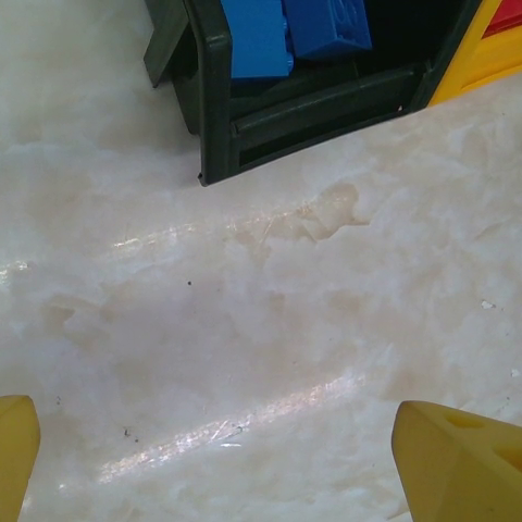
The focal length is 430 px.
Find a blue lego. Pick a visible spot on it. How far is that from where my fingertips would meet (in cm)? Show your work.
Where the fingertips would meet: at (216, 420), depth ≈ 9.4 cm
Blue lego: at (330, 29), depth ≈ 17.5 cm
Forward = object depth - fingertip depth = 17.5 - 9.4 = 8.1 cm
Right of the fingertips ≈ 4.8 cm
Down from the fingertips ≈ -13.1 cm
Distance = sqrt(forward^2 + right^2 + down^2) = sqrt(8.1^2 + 4.8^2 + (-13.1)^2) = 16.1 cm
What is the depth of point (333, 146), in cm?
23.0
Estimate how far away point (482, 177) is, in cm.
26.2
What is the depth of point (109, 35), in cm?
19.2
